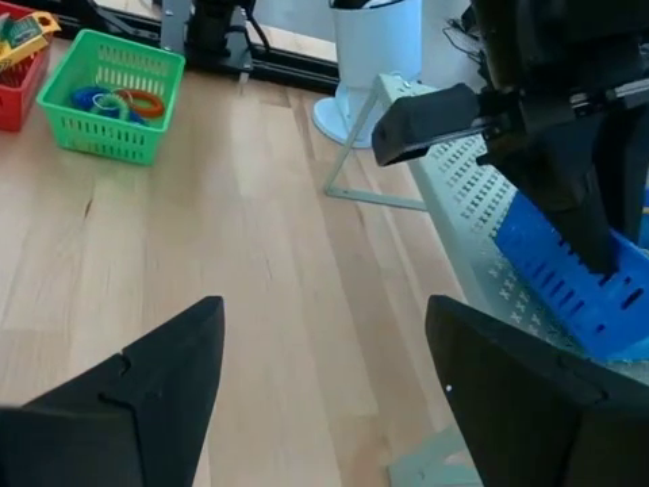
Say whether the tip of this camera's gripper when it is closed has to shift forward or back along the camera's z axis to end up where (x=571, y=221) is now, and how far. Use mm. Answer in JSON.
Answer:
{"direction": "forward", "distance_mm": 107}

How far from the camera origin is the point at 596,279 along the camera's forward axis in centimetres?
23.0

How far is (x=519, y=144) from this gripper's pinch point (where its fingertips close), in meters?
0.14

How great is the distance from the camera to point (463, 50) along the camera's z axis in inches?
147.03

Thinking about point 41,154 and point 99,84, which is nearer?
point 41,154

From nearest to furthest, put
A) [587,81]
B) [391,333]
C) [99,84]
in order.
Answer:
[587,81]
[391,333]
[99,84]

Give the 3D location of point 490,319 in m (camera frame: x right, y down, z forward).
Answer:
(0.034, 0.016, 0.093)

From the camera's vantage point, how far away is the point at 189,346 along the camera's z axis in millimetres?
77

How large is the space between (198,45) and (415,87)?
32.5 cm

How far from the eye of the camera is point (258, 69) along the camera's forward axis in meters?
0.62

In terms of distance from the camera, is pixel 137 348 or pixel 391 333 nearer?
pixel 137 348

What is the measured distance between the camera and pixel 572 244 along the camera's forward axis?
0.735ft

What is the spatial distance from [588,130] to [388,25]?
349 millimetres

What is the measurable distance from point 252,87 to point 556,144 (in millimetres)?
500

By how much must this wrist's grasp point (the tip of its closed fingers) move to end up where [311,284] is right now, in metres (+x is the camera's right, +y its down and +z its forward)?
(-0.015, 0.022, 0.313)

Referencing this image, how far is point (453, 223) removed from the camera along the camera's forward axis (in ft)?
0.99

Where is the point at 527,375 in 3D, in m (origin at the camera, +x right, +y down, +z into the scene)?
(0.032, 0.021, 0.071)

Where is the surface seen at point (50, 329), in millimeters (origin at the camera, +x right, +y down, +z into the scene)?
(-197, 62, 301)

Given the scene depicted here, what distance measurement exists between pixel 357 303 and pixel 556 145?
262 millimetres

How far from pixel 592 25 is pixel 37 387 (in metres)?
0.36

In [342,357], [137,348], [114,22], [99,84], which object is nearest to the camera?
[137,348]

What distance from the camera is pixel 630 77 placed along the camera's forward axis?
7.90 inches

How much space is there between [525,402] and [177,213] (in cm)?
38.9

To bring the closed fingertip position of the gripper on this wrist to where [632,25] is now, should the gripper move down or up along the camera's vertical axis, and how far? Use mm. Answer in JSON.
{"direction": "up", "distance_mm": 101}

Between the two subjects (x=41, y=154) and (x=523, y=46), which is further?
(x=41, y=154)

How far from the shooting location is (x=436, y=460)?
28.9 cm

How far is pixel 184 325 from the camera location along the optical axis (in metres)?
0.08
